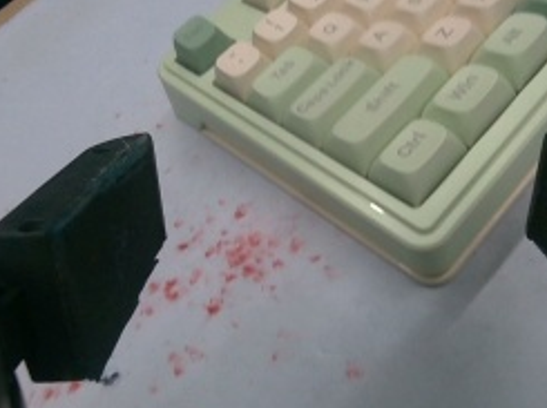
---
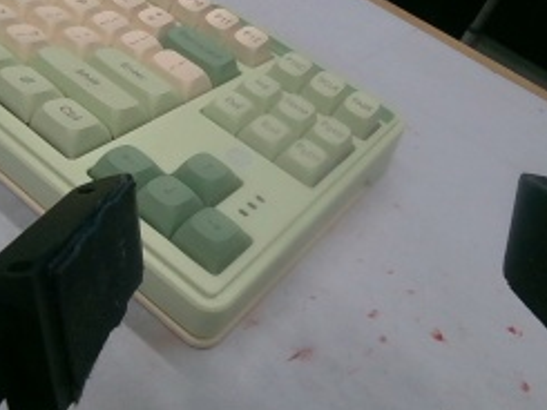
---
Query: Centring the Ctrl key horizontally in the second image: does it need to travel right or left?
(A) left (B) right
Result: (B)
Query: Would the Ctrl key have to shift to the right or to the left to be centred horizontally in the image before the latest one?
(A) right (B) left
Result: (B)
